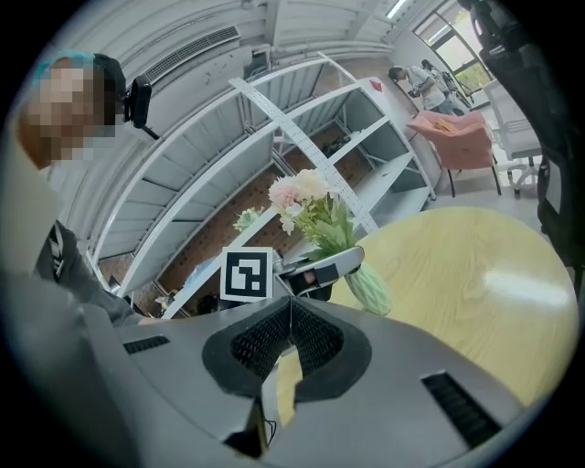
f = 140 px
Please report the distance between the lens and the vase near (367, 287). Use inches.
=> 7.2
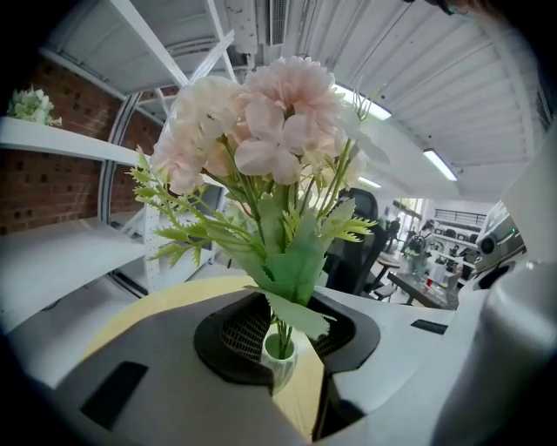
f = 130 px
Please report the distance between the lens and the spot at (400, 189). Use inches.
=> 141.1
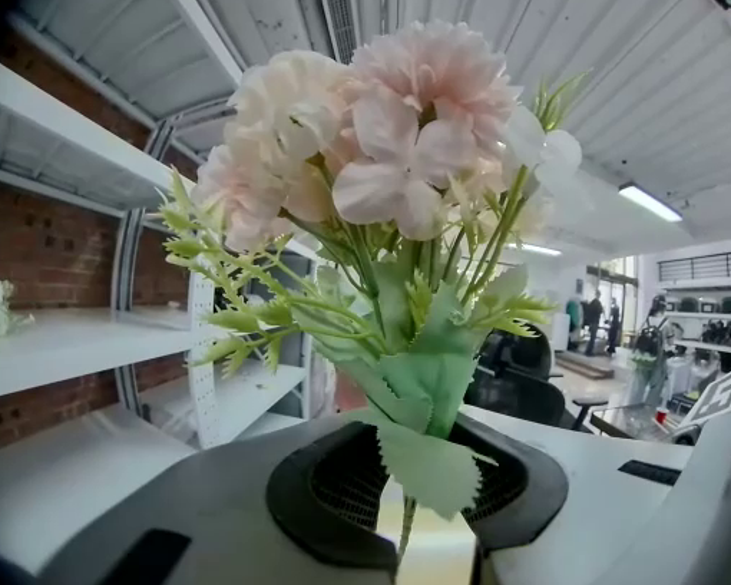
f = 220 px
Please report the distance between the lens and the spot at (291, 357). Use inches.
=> 63.7
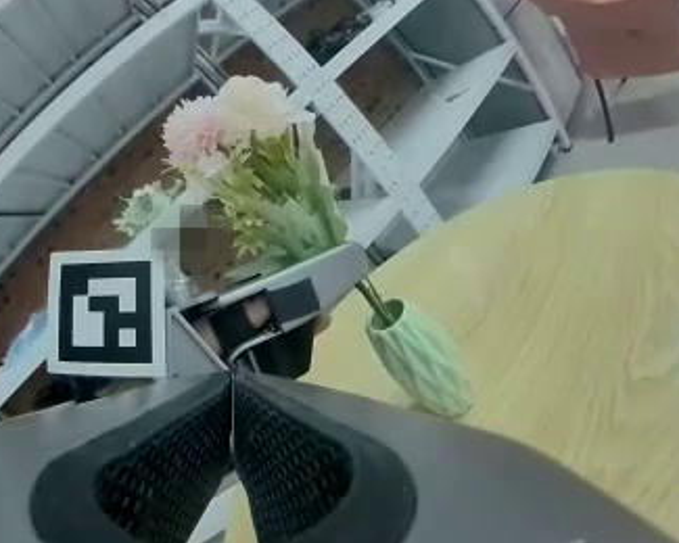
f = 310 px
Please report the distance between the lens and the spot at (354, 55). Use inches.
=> 33.4
